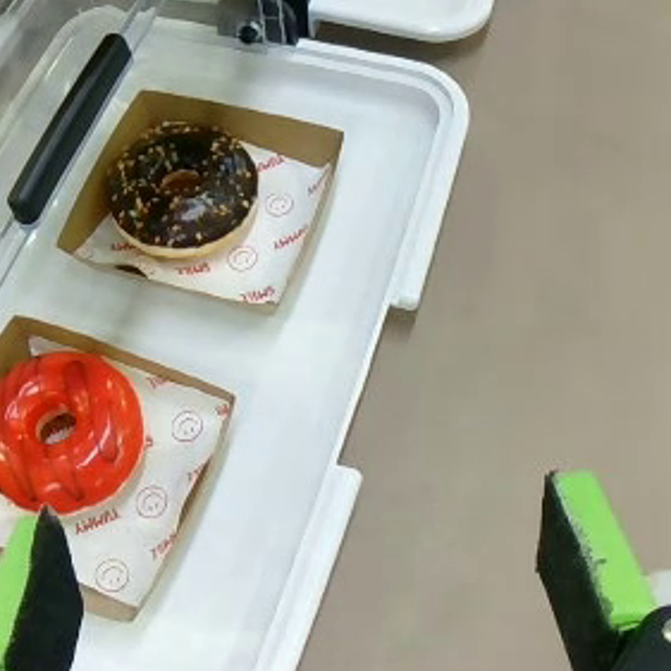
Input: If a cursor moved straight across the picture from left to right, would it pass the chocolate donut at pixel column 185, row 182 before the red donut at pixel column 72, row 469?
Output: no
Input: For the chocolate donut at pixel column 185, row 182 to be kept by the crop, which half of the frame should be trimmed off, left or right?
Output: right
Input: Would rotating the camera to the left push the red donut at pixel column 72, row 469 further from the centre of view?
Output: no
